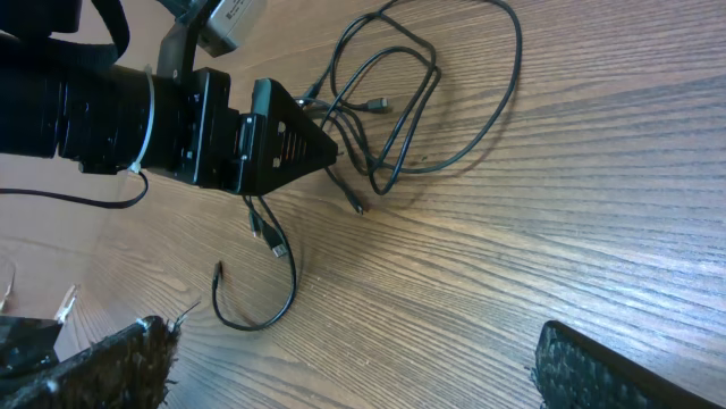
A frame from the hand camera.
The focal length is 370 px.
the small plug seen at (273, 239) left/right of gripper - left
the small plug seen at (273, 239) forward separation from fingertips along the approach axis - 11.7 inches
